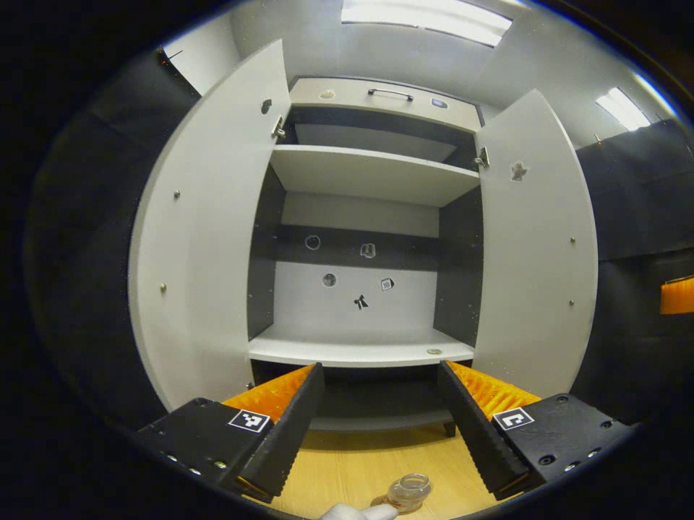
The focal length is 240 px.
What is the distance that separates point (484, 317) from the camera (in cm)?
38.9

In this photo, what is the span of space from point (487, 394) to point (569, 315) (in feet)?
0.778

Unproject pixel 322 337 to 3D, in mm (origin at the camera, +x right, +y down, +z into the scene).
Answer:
(-65, 216, 549)

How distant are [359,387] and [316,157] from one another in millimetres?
669

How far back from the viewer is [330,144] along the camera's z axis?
1.974 ft

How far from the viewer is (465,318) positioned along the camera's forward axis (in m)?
0.475

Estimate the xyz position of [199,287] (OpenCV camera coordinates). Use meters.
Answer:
(-0.168, 0.033, 0.225)

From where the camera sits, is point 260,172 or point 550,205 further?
point 260,172

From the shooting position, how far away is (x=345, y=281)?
65.2cm

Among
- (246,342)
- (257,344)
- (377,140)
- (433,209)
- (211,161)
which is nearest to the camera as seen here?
(211,161)

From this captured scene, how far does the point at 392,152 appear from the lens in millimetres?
623

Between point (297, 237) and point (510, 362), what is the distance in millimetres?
606

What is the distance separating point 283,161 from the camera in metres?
0.444

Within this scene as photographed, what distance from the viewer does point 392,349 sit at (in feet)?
1.535

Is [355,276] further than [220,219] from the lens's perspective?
Yes

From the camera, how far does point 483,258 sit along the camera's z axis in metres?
0.422

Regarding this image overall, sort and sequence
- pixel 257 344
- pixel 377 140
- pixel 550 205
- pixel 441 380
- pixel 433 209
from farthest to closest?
pixel 433 209 → pixel 377 140 → pixel 257 344 → pixel 550 205 → pixel 441 380

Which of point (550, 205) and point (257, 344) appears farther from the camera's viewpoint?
point (257, 344)

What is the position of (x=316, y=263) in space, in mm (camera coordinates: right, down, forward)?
(-84, 12, 647)

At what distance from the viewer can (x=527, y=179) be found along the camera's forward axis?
0.282 metres

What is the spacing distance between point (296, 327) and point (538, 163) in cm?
70.1

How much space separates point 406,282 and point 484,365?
36.0 cm

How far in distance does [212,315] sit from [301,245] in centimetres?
41.4
